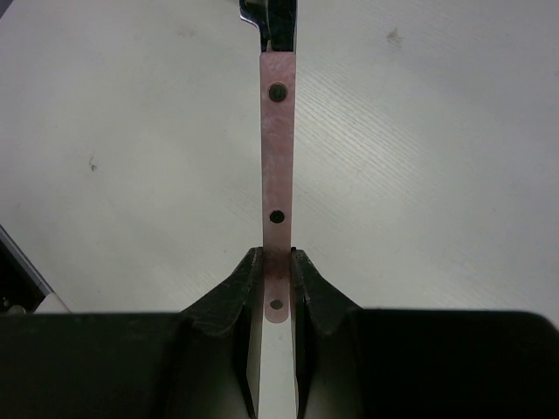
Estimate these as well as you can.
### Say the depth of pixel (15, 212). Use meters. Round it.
about 0.43 meters

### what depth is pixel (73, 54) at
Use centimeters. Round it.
about 44 centimeters

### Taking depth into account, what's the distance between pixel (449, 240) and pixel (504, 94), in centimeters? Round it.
about 14 centimeters

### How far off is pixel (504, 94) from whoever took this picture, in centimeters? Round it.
about 30 centimeters

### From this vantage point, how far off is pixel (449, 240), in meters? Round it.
about 0.29 meters

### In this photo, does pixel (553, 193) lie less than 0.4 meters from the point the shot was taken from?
yes

